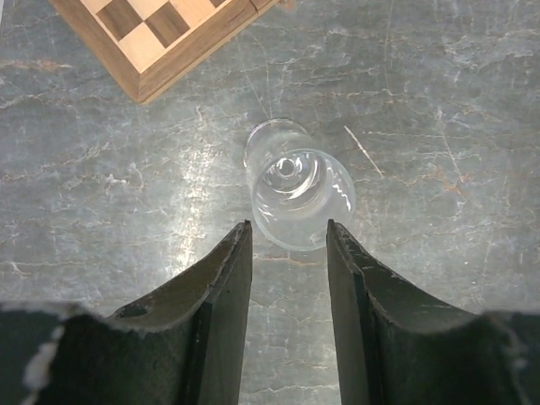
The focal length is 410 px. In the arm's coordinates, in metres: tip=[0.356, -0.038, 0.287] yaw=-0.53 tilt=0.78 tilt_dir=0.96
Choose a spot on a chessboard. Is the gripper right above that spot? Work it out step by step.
Chessboard: at (155, 8)
Spot straight below the gripper: (271, 173)
Gap right in the image ~ -0.106 m
Gap up in the image ~ 0.153 m
Image right, in the arm's axes = (cos(yaw), sin(yaw)) = (cos(-0.53), sin(-0.53)) = (0.863, -0.506)
Image up, in the arm's axes = (-sin(yaw), cos(yaw)) = (0.506, 0.863)
Move = gap right * image right + gap up * image up = -0.106 * (0.863, -0.506) + 0.153 * (0.506, 0.863) = (-0.014, 0.186) m
Goal = tip + move = (0.356, -0.038) + (-0.014, 0.186) = (0.342, 0.148) m
Length of the move = sqrt((-0.014)**2 + 0.186**2) = 0.187 m
Lined up (within 0.02 m)? 0.187 >= 0.02, so no
